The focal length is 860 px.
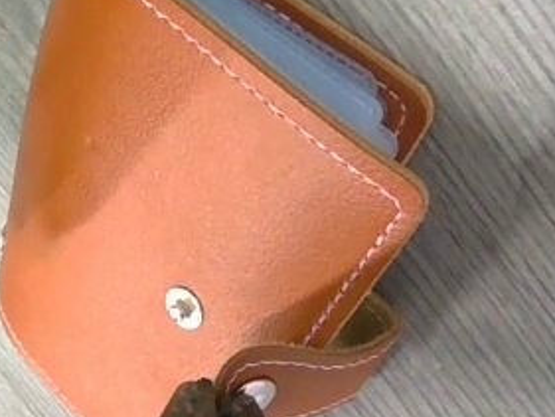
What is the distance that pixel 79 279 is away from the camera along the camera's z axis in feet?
0.549

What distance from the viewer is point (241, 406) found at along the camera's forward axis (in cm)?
12.7

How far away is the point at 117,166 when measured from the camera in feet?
0.492

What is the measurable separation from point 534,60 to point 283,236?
45 mm

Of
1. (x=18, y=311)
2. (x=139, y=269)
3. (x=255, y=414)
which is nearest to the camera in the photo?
(x=255, y=414)

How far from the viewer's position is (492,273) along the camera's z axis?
148 millimetres

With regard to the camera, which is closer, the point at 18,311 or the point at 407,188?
the point at 407,188

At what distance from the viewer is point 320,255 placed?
0.439ft

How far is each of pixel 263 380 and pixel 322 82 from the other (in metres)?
0.048

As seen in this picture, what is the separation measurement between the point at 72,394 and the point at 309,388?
64mm

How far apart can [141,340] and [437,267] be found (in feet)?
0.189

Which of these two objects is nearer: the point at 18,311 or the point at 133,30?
the point at 133,30

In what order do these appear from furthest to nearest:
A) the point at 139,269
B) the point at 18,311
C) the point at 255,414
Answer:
the point at 18,311, the point at 139,269, the point at 255,414

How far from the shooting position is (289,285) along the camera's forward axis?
13.9 cm

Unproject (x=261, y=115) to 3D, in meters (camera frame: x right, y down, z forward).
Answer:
(-0.003, -0.014, 0.132)

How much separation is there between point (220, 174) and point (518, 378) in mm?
66

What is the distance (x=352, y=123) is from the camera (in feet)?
0.442

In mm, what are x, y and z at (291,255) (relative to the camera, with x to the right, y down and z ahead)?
(2, 8, 137)

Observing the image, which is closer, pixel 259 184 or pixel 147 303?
pixel 259 184

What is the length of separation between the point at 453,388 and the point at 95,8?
0.095m

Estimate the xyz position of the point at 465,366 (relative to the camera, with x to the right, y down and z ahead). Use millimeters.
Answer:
(35, 30, 160)

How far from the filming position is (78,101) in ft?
0.493

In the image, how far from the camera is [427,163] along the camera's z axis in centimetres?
14.6
